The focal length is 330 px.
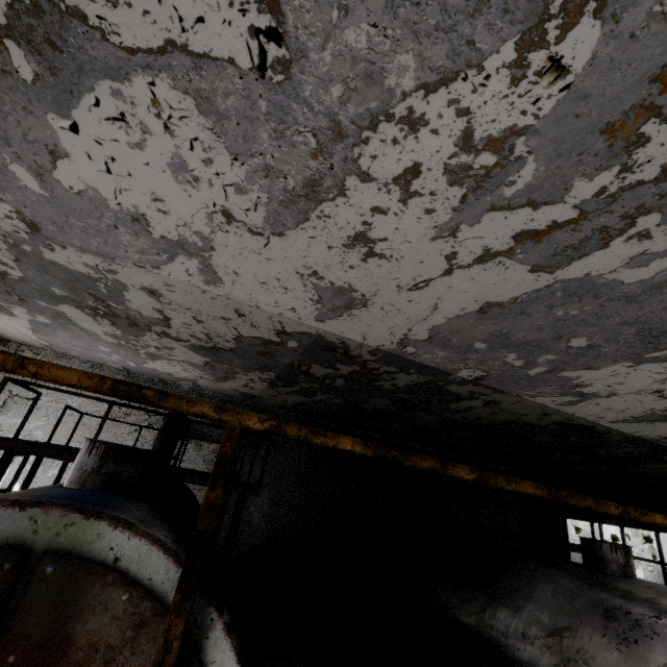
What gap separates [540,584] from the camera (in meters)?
5.50

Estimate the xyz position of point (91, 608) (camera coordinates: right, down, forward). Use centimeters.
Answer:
(-154, 175, 212)

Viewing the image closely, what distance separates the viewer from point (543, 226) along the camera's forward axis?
340 cm

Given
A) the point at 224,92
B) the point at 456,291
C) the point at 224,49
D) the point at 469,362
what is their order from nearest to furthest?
1. the point at 224,49
2. the point at 224,92
3. the point at 456,291
4. the point at 469,362

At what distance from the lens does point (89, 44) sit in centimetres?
260

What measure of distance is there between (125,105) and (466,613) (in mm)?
8700

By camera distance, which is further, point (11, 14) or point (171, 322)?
point (171, 322)

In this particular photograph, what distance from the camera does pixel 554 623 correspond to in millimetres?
4816

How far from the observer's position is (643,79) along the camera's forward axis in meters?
2.20

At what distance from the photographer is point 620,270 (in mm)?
3748

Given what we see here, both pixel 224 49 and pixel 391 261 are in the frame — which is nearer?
pixel 224 49

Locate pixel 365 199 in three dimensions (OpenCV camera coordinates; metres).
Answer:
(0.33, -1.40, 3.49)

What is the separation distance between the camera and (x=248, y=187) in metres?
3.61

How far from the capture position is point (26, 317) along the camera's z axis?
915 centimetres

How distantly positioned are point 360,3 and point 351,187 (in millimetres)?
1405

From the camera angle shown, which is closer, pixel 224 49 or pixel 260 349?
pixel 224 49

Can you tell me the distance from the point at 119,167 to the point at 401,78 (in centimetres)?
312

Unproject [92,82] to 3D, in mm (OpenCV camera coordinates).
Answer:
(-2080, -2161, 2875)

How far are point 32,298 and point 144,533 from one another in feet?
26.7

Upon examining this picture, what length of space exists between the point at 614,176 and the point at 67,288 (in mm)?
8871

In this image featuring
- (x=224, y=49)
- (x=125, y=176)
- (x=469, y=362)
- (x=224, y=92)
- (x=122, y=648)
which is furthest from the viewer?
(x=469, y=362)

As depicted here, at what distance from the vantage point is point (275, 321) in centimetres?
657

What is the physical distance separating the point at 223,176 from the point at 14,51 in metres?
1.79
